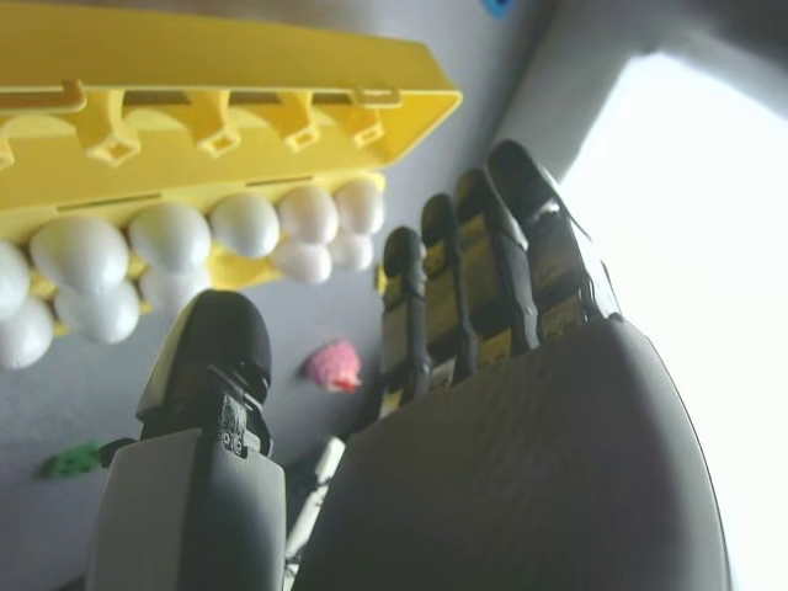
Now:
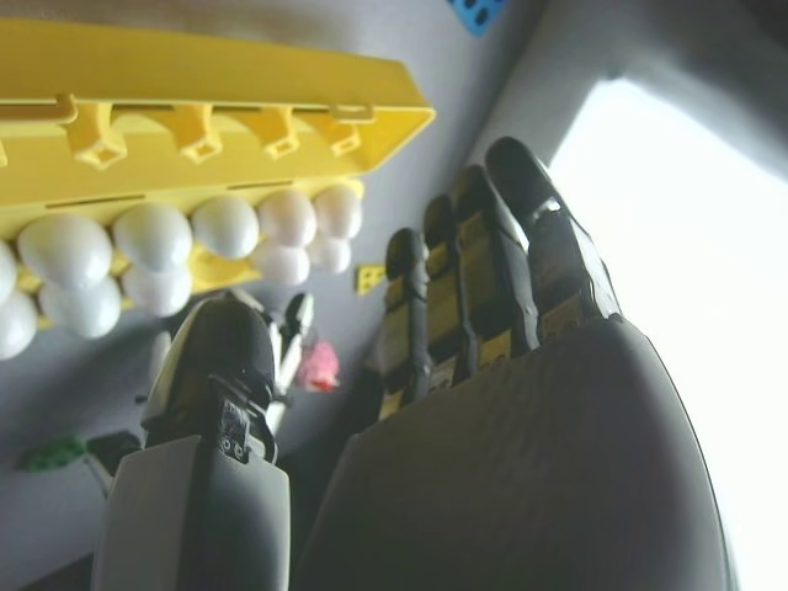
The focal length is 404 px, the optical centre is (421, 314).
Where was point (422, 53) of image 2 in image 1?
[444, 36]
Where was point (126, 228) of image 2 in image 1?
[142, 229]
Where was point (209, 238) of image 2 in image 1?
[229, 237]
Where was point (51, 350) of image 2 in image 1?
[70, 357]
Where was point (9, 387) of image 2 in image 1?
[29, 396]
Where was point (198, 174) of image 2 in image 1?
[216, 170]
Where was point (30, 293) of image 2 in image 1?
[44, 299]
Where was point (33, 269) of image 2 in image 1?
[47, 274]
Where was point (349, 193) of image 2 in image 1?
[370, 188]
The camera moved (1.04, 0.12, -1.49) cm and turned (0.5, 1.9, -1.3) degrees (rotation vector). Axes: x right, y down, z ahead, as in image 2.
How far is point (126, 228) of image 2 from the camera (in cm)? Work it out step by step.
In image 1: (142, 229)
Lens distortion: small
With the camera's turn undone = (142, 229) rotated by (-0.5, -1.9, 1.3) degrees = (124, 224)
Shift in y = 224 - 228 = -4 px, too small to triangulate
Estimated depth ≈ 22.5 cm
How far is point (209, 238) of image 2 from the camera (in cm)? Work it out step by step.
In image 1: (229, 237)
Lens distortion: small
With the camera's turn undone = (229, 237) rotated by (-0.5, -1.9, 1.3) degrees = (214, 235)
Shift in x = 214 - 209 = 5 px, too small to triangulate
Estimated depth ≈ 25.5 cm
